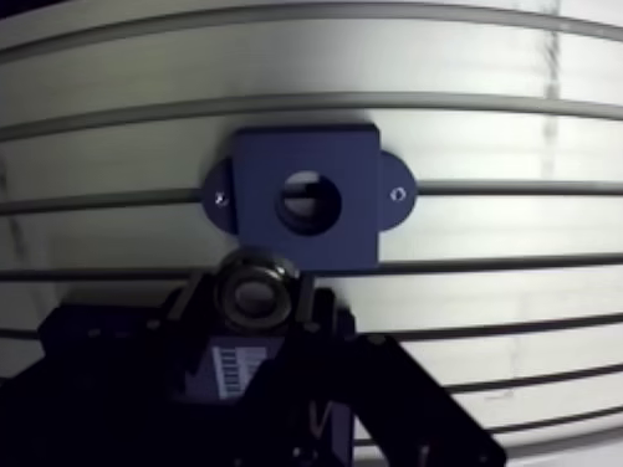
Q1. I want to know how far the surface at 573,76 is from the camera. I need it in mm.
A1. 236 mm

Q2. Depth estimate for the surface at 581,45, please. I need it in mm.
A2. 229 mm

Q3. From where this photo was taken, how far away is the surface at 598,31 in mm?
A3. 232 mm

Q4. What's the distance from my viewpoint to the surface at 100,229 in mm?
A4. 279 mm

